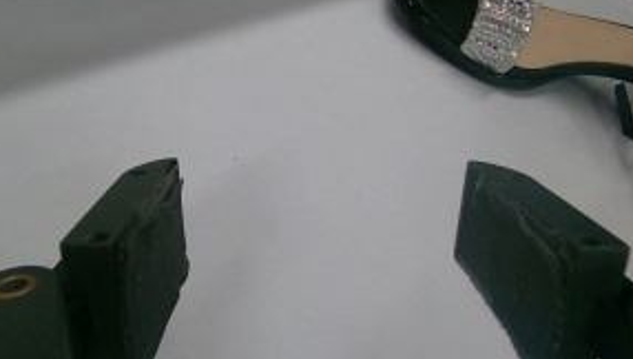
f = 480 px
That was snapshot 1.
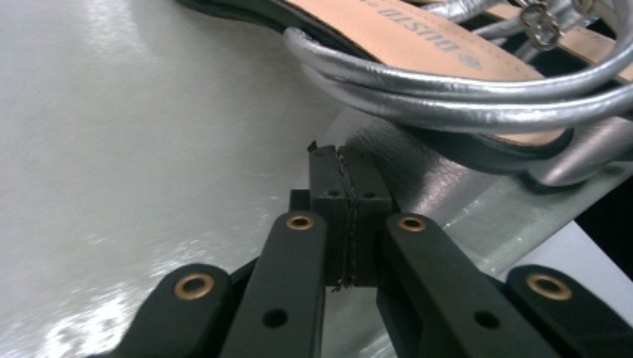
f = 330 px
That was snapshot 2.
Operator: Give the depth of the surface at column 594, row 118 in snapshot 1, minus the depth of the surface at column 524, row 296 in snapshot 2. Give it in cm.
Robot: 26.6
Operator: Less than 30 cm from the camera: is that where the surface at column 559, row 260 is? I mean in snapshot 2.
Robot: nope
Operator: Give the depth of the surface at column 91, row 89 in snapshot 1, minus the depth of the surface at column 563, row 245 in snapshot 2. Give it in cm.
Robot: -24.2
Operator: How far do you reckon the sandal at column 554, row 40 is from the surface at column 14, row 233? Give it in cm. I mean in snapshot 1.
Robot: 30.1
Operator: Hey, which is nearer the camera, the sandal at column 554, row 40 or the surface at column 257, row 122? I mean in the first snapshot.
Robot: surface at column 257, row 122
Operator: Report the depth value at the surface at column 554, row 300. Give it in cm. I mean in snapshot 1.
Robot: 7.8
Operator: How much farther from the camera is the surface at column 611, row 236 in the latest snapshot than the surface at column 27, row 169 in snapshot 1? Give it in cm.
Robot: 30.8
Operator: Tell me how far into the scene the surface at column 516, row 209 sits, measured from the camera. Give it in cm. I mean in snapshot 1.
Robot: 8.9
